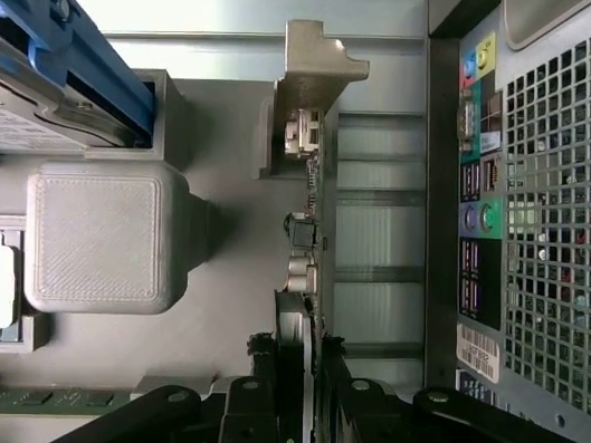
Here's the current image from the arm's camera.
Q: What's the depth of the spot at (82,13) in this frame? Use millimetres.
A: Roughly 107 millimetres
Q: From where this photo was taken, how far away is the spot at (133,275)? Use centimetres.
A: Roughly 7.9 centimetres
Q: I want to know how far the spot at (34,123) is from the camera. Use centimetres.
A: Roughly 13.4 centimetres
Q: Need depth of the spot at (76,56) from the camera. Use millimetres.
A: Roughly 105 millimetres
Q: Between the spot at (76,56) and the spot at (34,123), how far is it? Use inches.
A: Roughly 1.7 inches
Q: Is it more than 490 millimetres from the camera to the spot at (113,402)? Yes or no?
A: No
